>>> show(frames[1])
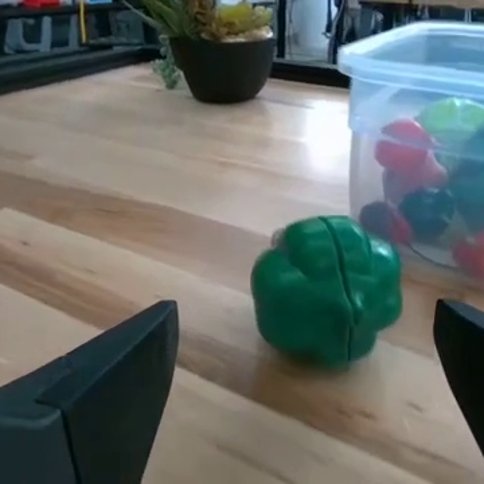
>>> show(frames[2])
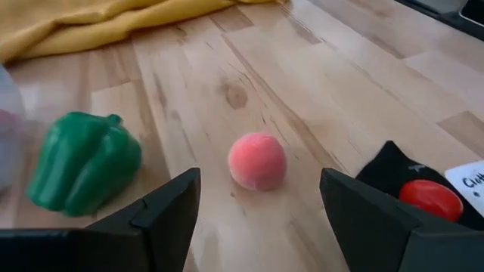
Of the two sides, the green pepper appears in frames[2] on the left.
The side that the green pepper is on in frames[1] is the right.
